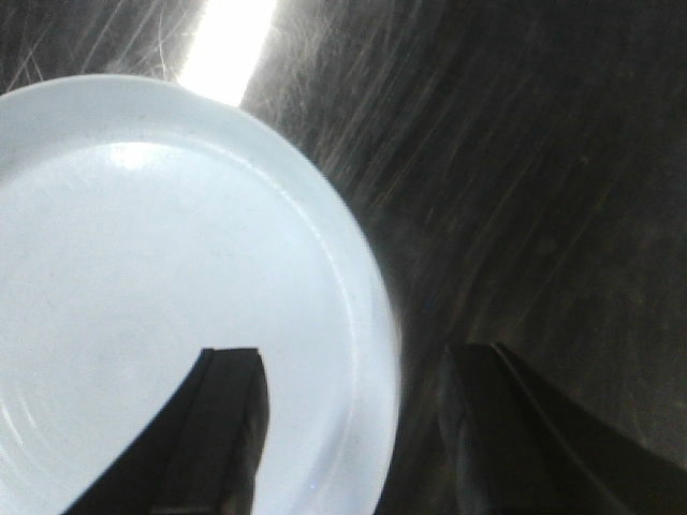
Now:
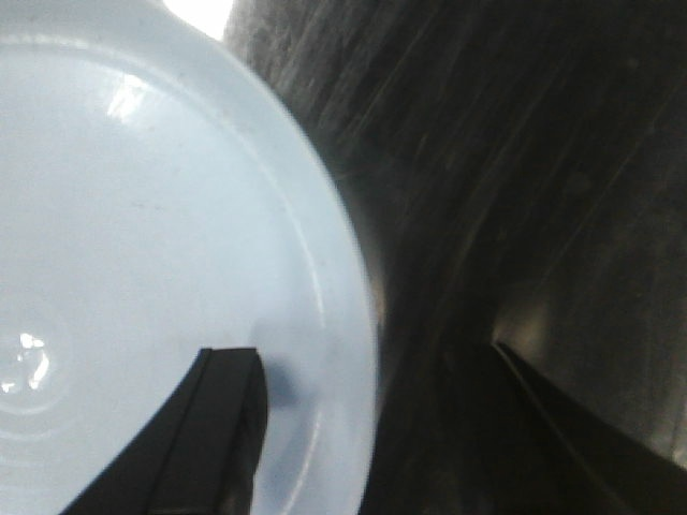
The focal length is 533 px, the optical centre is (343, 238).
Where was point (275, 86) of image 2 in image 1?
[322, 169]
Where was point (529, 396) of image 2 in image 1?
on the gripper
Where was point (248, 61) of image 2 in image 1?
[302, 150]
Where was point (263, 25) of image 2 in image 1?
[314, 127]
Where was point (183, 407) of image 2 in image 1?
on the gripper
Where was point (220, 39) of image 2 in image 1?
[282, 136]
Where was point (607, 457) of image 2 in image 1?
on the gripper
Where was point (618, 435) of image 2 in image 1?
on the gripper
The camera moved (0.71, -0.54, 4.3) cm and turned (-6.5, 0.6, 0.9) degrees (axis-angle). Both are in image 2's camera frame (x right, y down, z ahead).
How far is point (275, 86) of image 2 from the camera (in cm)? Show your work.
In image 1: (322, 169)
Lens distortion: small
With the camera's turn undone = (322, 169) rotated by (6.5, -0.6, -0.9) degrees = (314, 107)
Parallax in x = 314 − 275 = 39 px
Pixels from centre = 314 − 343 = -29 px
Depth = (focal length × move right − pixels from centre × move ahead) / parallax = (533 × 0.71 − (-29) × 4.3) / 39 = (378.43 − (-124.7)) / 39 = 503.13 / 39 = 12.9 cm
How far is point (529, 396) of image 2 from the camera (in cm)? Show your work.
In image 1: it moves with the camera, so can't triangulate
Depth ≈ 9.2 cm
